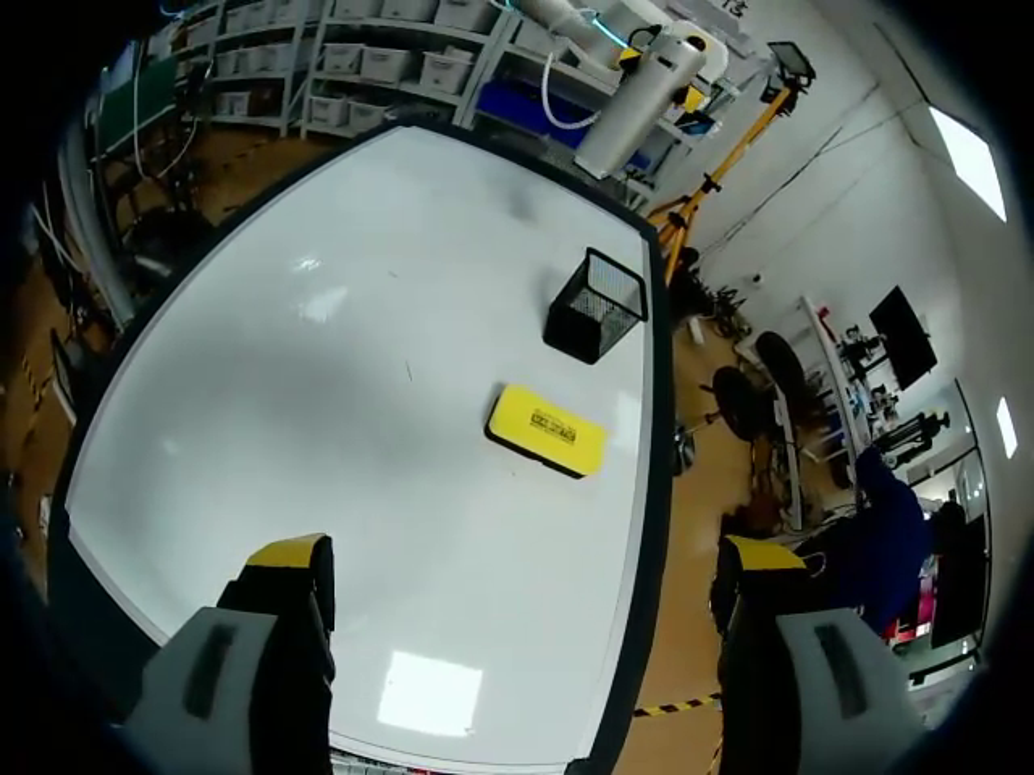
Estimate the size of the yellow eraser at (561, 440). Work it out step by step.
Actual size: about 11.3 cm
Edges: (495, 406), (601, 462)
Size in pixels = sqrt((601 - 495)^2 + (462 - 406)^2) = 120 px
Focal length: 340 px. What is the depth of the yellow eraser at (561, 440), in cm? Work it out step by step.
Distance = focal length * actual size / size in pixels = 340 * 11.3 / 120 = 32.0 cm
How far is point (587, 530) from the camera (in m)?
0.303
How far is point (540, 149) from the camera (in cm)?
158.2
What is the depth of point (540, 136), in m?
1.394
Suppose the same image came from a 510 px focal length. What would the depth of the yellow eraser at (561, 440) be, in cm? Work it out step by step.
Distance = focal length * actual size / size in pixels = 510 * 11.3 / 120 = 48.0 cm
